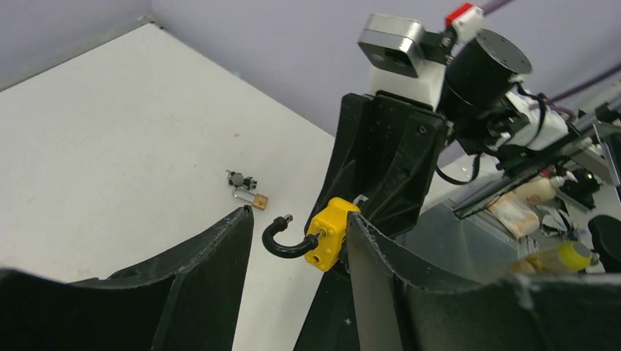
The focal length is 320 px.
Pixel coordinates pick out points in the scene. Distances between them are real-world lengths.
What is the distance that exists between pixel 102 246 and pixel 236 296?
0.49 m

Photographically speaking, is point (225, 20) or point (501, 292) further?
point (225, 20)

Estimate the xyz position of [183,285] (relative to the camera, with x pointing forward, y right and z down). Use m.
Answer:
(0.072, -0.028, 0.024)

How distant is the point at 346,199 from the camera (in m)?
0.27

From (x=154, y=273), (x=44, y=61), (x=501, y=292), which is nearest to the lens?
(x=501, y=292)

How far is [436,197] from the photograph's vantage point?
0.57m

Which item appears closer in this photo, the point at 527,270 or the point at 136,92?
the point at 136,92

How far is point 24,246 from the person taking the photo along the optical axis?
0.47 m

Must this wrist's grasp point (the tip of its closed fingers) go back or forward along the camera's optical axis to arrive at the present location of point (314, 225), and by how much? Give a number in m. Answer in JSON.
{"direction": "forward", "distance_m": 0.077}

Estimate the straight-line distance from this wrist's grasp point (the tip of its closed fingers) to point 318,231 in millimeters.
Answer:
78

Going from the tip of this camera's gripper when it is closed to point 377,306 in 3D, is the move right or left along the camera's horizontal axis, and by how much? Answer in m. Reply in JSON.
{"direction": "right", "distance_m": 0.022}

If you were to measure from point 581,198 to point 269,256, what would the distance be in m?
1.32

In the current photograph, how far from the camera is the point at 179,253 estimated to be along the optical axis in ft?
0.30

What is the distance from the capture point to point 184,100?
74.1 cm

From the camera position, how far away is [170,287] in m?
0.07

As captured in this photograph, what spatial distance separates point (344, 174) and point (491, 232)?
0.83m

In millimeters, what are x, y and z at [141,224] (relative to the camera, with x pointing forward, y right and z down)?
(549, -291, 79)

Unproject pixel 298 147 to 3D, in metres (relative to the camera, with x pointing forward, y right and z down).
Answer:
(0.799, -0.026, -0.081)

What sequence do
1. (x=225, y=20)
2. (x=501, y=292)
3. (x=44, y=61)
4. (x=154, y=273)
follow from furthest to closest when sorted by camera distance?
(x=225, y=20) → (x=44, y=61) → (x=154, y=273) → (x=501, y=292)

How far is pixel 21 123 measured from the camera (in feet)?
1.86

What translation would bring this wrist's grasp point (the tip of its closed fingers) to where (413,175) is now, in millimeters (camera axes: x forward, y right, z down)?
(77, 80, -20)

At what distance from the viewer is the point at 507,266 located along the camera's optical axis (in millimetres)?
851

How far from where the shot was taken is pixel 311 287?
1.987 feet

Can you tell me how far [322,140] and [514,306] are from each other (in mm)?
826

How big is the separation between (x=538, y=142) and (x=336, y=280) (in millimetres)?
420

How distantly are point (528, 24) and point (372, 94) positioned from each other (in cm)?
58.3
